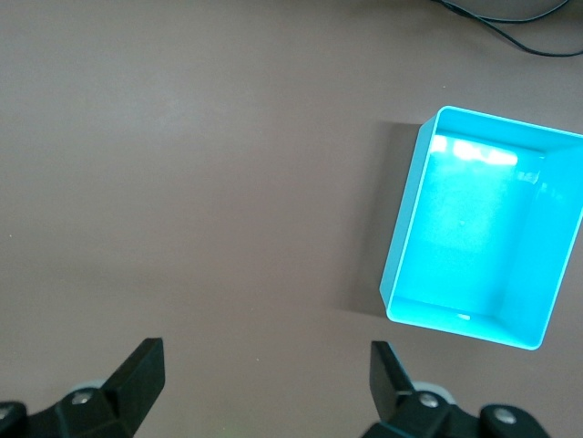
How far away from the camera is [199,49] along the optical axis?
0.59m

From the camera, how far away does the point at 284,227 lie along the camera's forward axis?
619mm

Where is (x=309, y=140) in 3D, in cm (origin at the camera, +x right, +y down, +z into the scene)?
(2.6, -13.6, 60.0)

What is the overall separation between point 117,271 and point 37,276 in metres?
0.15

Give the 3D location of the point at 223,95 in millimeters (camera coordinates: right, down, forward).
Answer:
(-118, -211, 594)

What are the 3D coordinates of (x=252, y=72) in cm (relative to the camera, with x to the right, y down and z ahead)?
(-6.9, -24.7, 58.9)

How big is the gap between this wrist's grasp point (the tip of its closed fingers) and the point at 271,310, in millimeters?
486

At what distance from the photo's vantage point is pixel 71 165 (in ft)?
2.02

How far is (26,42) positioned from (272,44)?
416 mm

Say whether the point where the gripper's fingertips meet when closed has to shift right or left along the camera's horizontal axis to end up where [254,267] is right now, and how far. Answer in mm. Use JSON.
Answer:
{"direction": "left", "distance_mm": 59}

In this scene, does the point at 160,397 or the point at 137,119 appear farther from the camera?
the point at 160,397

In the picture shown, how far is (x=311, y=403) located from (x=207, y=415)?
200mm

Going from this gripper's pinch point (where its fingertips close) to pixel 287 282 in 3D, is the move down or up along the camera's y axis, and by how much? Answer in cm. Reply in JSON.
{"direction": "down", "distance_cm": 5.1}

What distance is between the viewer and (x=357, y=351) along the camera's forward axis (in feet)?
2.11

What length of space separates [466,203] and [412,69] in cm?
24.4

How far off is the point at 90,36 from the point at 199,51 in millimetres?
185

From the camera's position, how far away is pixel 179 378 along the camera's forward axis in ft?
2.16

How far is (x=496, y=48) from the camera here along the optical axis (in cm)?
57.5

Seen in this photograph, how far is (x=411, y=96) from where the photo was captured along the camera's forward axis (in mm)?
587

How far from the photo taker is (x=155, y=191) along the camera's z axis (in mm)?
617

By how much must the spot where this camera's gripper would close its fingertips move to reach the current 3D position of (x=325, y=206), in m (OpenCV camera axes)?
(0.066, -0.084, 0.449)

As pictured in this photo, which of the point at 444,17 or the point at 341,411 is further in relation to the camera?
the point at 341,411

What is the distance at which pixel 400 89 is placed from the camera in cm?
58.6

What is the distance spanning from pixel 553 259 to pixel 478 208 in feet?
0.44

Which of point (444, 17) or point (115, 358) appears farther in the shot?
point (115, 358)
